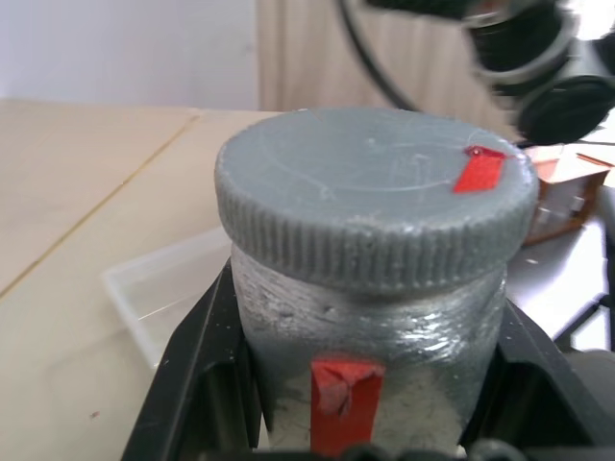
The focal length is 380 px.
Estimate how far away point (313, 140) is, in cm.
6.4
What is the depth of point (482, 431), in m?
0.065
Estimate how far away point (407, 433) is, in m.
0.061
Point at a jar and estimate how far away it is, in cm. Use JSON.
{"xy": [361, 259], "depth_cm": 5.0}
